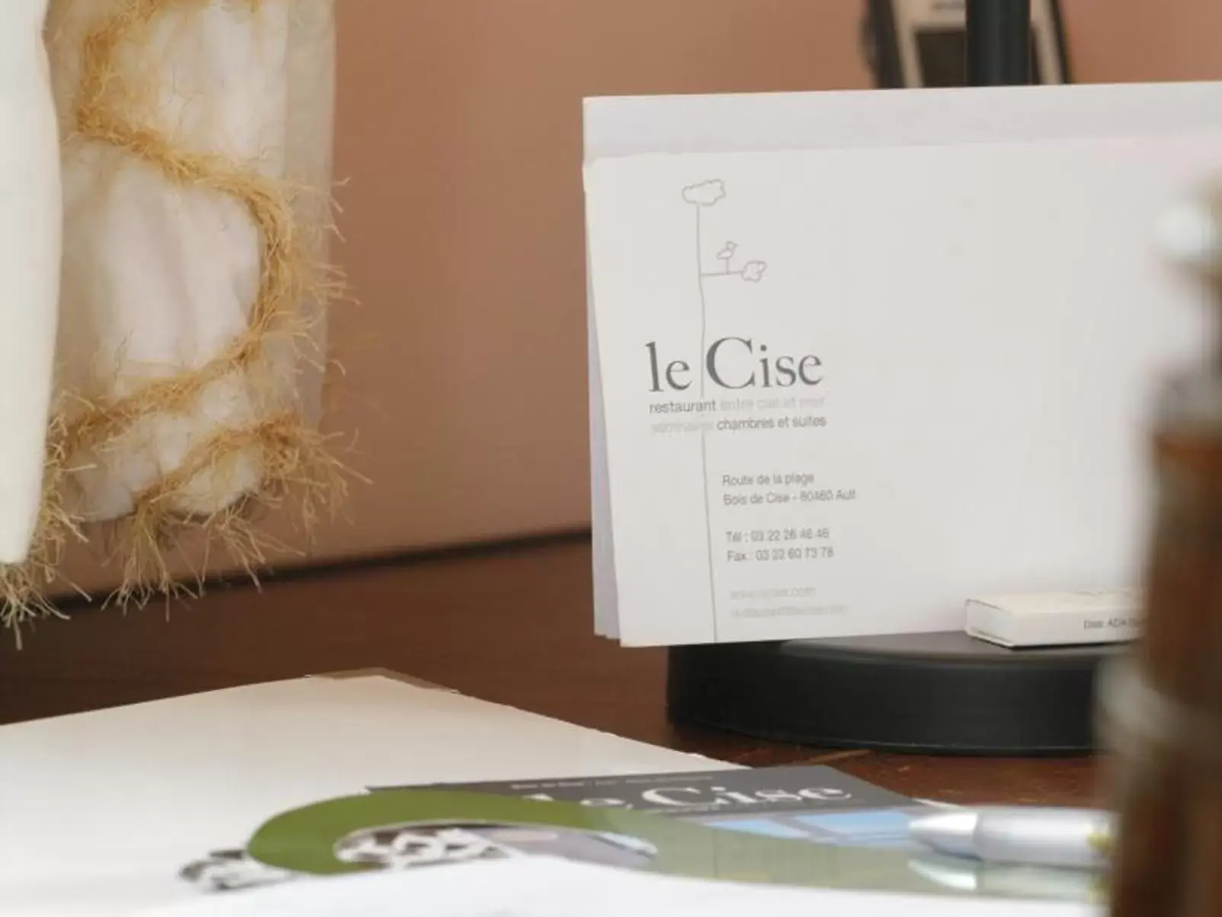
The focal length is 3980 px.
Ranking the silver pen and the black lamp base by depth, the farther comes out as the black lamp base.
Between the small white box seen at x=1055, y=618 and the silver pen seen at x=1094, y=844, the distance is 17.3 centimetres.
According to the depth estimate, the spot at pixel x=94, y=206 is 104.9 centimetres from the camera.
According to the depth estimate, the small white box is 95.6 centimetres from the camera.
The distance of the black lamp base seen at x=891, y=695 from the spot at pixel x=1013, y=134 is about 14.2 centimetres.
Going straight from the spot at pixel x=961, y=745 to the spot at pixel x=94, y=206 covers 28.1 centimetres.
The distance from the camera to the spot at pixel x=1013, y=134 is 97.5 centimetres.
